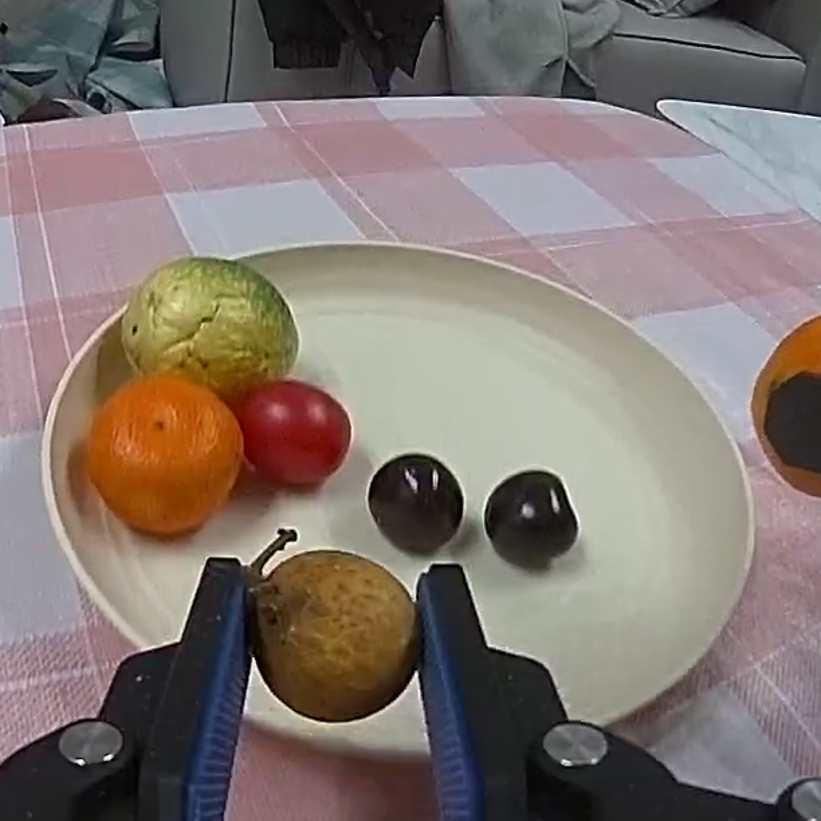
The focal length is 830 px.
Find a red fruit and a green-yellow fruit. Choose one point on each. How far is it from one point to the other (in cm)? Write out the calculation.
Red fruit: pixel (290, 432), depth ~ 25.6 cm
Green-yellow fruit: pixel (207, 326), depth ~ 25.9 cm
Difference in the image plane ~ 4.3 cm
Depth difference = 25.9 - 25.6 = 0.3 cm
Straight-line distance = sqrt(difference in the image plane**2 + depth difference**2) = sqrt(4.3**2 + 0.3**2) = 4.3 cm
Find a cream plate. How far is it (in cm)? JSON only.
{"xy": [568, 391], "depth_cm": 32.0}
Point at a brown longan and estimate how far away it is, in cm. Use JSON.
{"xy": [337, 633], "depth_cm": 11.3}
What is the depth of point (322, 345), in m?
0.328
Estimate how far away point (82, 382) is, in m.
0.264
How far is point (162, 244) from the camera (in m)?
0.397
